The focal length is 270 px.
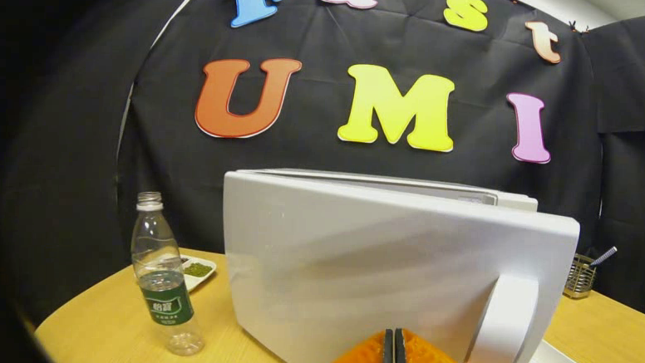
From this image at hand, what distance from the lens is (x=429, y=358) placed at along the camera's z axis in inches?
3.56

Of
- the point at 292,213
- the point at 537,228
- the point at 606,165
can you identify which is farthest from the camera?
the point at 606,165

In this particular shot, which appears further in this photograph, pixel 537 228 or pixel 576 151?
pixel 576 151

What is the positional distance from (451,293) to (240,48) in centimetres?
92.2

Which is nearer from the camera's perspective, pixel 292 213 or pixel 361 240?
pixel 361 240

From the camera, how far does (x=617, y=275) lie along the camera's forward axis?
42.3 centimetres

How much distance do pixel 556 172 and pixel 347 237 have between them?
3.006ft

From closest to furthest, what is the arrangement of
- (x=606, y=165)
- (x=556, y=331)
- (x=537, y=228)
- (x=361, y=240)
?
(x=537, y=228) → (x=361, y=240) → (x=556, y=331) → (x=606, y=165)

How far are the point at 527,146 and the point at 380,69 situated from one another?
0.56 m

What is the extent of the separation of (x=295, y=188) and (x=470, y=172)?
0.68 m

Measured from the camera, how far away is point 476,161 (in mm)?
703

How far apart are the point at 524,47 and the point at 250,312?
123.8 cm

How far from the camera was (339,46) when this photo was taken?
2.498 ft

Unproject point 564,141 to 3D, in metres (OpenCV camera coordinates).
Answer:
(0.838, -0.207, 0.651)

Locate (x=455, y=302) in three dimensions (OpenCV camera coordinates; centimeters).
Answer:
(7.0, 7.6, 11.7)

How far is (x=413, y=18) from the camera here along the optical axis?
0.75m

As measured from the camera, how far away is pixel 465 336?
110 mm

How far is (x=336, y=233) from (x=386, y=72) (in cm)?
74.2

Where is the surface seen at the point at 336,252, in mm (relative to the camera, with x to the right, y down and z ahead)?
(8, 54, 173)

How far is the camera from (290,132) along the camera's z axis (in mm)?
741

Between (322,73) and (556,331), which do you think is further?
(322,73)

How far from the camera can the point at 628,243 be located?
41.0 cm

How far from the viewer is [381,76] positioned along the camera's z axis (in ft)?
2.47
